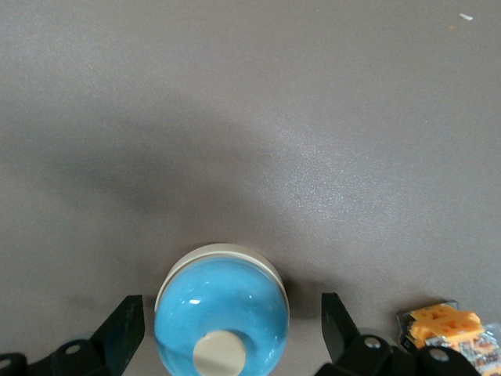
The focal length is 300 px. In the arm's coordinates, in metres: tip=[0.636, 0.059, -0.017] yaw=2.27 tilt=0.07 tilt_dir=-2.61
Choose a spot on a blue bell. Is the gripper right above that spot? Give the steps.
Blue bell: pixel (221, 312)
Where the gripper would land: (232, 299)
Error right in the image ≈ -0.002 m
Error up in the image ≈ 0.015 m (as if seen from straight overhead; perspective puts the point's pixel below the landing spot)
Image right, in the arm's axes = (cos(yaw), sin(yaw)) = (cos(2.27), sin(2.27)) = (-0.644, 0.765)
Image up, in the arm's axes = (-sin(yaw), cos(yaw)) = (-0.765, -0.644)
Move = error right × image right + error up × image up = -0.002 × (-0.644, 0.765) + 0.015 × (-0.765, -0.644) = (-0.010, -0.011) m
Target = tip + move = (0.636, 0.059) + (-0.010, -0.011) = (0.626, 0.048) m
Distance to move = √((-0.010)² + (-0.011)²) = 0.015 m
Lined up (within 0.02 m)? 0.015 < 0.02, so yes
